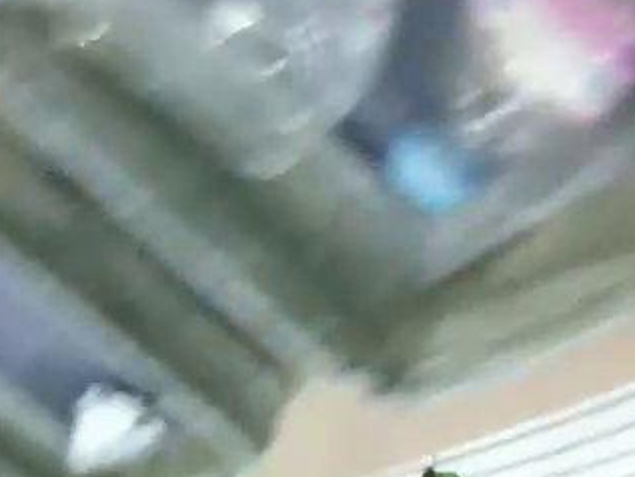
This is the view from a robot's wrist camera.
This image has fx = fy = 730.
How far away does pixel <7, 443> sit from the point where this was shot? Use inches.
Maybe 20.3 in.

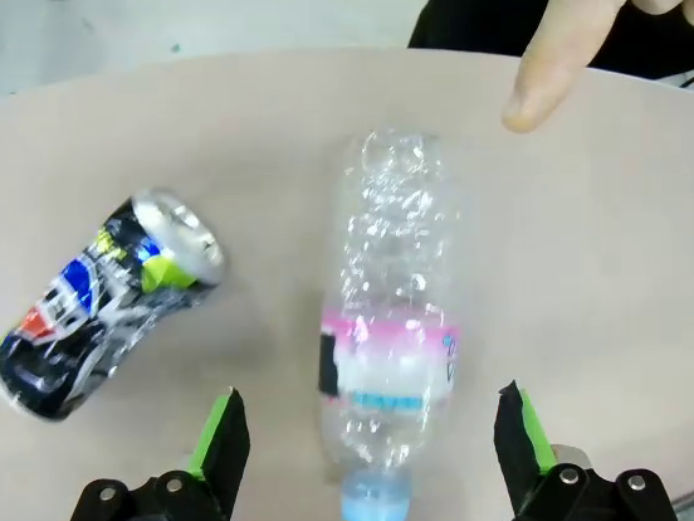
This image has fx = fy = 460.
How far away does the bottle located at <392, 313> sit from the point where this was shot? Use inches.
Maybe 6.7 in.

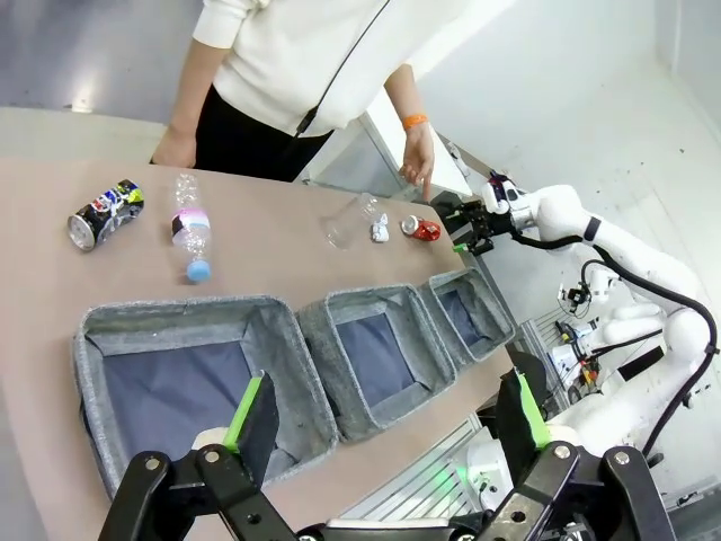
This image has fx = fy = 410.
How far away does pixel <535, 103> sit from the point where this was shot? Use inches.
Maybe 117.2 in.

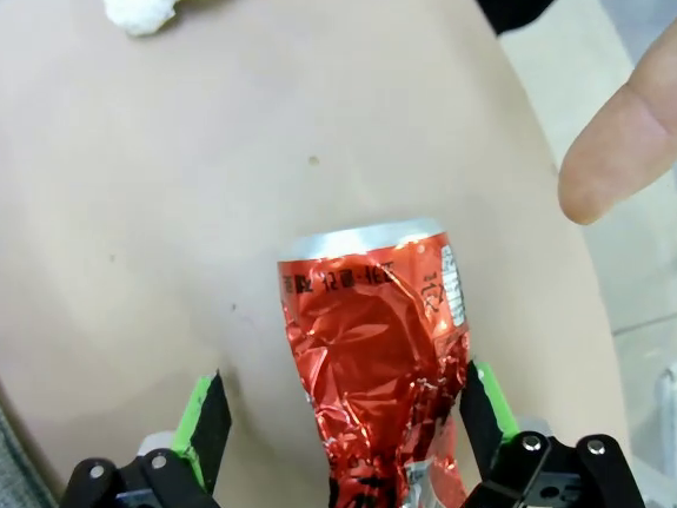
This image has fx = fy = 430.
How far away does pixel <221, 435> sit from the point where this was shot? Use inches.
Maybe 5.0 in.

